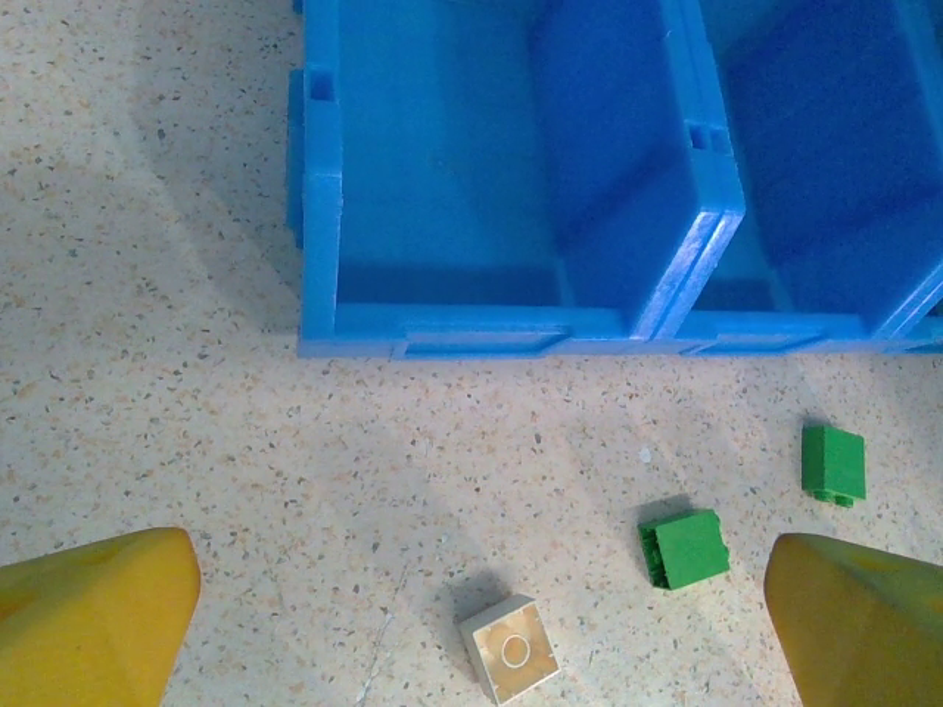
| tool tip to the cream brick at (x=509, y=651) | 17.4 centimeters |
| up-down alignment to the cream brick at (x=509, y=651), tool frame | down 14.9 centimeters |
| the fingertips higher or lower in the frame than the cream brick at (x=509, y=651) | higher |
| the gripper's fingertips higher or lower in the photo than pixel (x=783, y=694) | higher |
